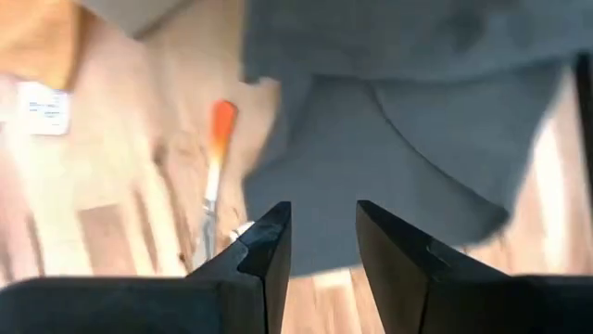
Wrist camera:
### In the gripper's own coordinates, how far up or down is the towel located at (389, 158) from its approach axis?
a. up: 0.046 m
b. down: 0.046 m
b

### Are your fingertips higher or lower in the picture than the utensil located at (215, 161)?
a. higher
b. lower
b

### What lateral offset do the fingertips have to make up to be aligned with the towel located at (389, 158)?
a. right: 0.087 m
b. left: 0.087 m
a

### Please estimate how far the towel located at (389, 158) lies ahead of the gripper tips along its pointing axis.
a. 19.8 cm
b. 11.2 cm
a

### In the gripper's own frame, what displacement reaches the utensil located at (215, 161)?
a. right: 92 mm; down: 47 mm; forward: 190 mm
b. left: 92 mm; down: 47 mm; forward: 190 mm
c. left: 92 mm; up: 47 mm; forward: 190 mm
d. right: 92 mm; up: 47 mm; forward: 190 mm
b

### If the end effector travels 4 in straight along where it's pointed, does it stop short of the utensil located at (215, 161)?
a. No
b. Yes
b

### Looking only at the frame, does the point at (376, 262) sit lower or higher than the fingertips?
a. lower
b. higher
a

